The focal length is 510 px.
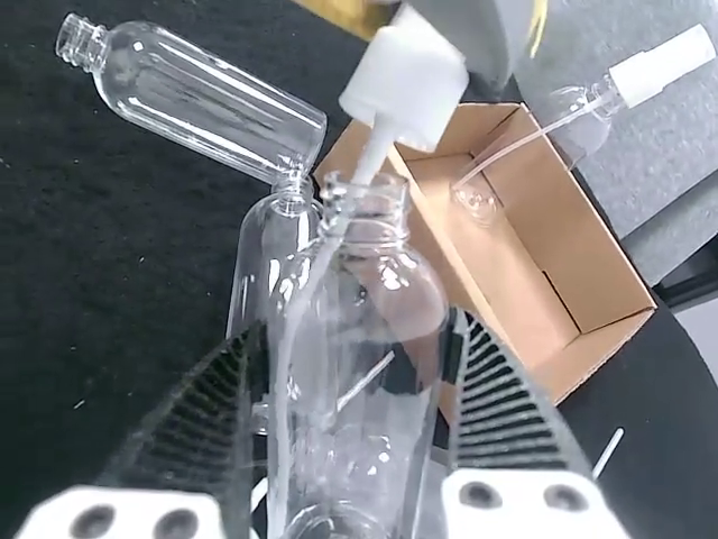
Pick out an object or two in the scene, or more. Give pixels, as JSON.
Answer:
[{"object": "clear bottle", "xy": [342, 293]}]

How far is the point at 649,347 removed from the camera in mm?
370

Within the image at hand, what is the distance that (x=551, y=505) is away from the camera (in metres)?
0.08

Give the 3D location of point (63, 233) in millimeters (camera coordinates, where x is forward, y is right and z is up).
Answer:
(194, -110, 11)

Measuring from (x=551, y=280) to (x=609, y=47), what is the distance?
9.56 inches

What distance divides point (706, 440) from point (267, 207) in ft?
1.12

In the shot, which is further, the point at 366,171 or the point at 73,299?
the point at 73,299

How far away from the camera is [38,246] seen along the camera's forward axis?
7.38 inches

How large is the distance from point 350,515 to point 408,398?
0.04 meters

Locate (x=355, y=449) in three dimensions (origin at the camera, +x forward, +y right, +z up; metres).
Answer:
(0.134, 0.001, -0.049)

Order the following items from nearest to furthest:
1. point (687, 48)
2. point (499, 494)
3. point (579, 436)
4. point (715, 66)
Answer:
1. point (499, 494)
2. point (687, 48)
3. point (579, 436)
4. point (715, 66)

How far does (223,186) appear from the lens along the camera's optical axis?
24.2cm

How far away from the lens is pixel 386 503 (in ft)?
0.46

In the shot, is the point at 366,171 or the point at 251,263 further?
the point at 251,263

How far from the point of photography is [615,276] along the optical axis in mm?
315

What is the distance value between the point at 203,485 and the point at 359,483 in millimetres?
57

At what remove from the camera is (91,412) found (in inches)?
6.77

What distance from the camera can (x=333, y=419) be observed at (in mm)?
131
